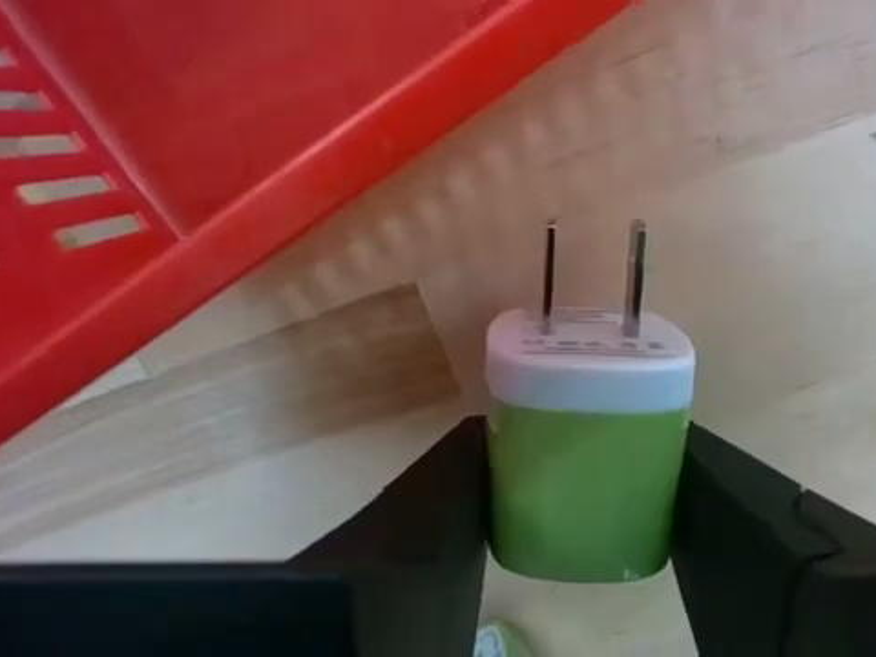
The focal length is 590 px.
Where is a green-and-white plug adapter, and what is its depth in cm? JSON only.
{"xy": [588, 367], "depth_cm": 7.9}
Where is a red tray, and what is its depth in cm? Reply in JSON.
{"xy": [216, 112], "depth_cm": 9.4}
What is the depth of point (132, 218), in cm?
9.5
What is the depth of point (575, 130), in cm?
9.5
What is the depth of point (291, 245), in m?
0.099
